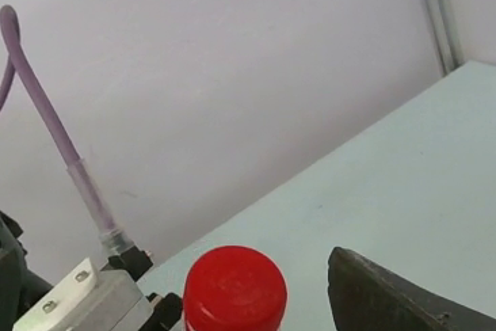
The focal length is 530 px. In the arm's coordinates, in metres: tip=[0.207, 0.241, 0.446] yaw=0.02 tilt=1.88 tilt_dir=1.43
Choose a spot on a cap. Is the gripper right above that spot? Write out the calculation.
Cap: at (235, 295)
Spot straight below the gripper: (207, 314)
Gap right in the picture ≈ 0.010 m
Gap up in the picture ≈ 0.004 m
Picture right, in the arm's axes = (cos(yaw), sin(yaw)) = (cos(0.02), sin(0.02)) = (1.000, 0.020)
Picture up, in the arm's axes = (-sin(yaw), cos(yaw)) = (-0.020, 1.000)
Move = gap right * picture right + gap up * picture up = 0.010 * (1.000, 0.020) + 0.004 * (-0.020, 1.000) = (0.010, 0.004) m
Goal = tip + move = (0.207, 0.241) + (0.010, 0.004) = (0.217, 0.245) m
Distance to move = sqrt(0.010^2 + 0.004^2) = 0.011 m
Lined up (within 0.02 m)? 0.011 < 0.02, so yes
